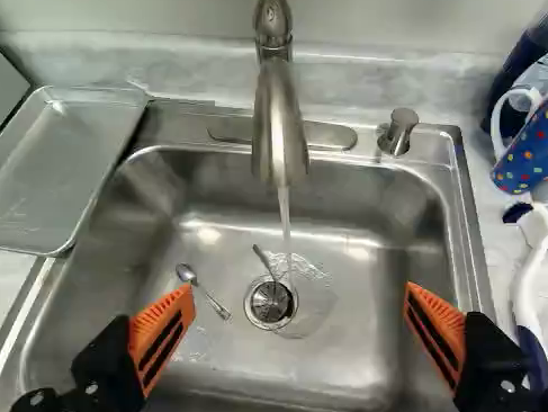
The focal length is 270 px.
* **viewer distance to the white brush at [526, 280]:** 32 cm
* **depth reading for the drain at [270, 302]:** 56 cm
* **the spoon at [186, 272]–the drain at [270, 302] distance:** 19 cm
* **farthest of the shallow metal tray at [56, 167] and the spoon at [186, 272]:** The spoon
